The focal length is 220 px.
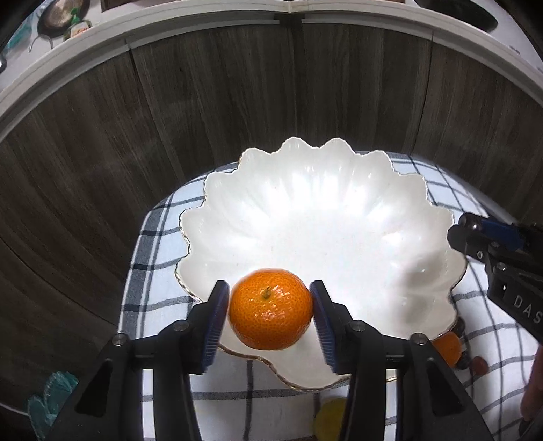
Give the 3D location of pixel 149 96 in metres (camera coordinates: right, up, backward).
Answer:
(-0.225, 0.234, -0.303)

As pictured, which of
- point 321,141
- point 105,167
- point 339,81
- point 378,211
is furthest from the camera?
point 321,141

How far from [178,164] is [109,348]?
1.446 ft

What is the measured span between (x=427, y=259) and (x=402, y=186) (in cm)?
10.0

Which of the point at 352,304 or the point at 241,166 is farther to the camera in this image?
the point at 241,166

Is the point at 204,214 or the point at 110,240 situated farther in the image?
the point at 110,240

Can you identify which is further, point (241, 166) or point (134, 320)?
point (241, 166)

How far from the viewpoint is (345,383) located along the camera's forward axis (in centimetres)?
13.9

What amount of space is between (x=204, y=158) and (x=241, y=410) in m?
0.482

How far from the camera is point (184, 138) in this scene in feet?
1.341

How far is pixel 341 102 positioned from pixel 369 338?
1.988 ft

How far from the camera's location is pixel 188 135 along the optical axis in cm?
41.3

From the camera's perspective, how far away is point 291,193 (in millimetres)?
282

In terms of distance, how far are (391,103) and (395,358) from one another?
554 mm

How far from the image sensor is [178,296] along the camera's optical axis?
20.9 centimetres

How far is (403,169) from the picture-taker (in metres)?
0.326

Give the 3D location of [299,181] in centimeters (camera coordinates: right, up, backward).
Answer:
(3.8, 5.2, -28.2)

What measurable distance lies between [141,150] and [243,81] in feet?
0.952

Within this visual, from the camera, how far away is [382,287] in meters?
0.192

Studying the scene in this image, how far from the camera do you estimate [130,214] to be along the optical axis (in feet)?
1.260

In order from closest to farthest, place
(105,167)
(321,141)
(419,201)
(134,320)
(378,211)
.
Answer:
(134,320) → (419,201) → (378,211) → (105,167) → (321,141)

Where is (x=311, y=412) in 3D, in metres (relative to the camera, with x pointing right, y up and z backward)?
(0.035, -0.161, -0.125)

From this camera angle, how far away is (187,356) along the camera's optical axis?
58mm
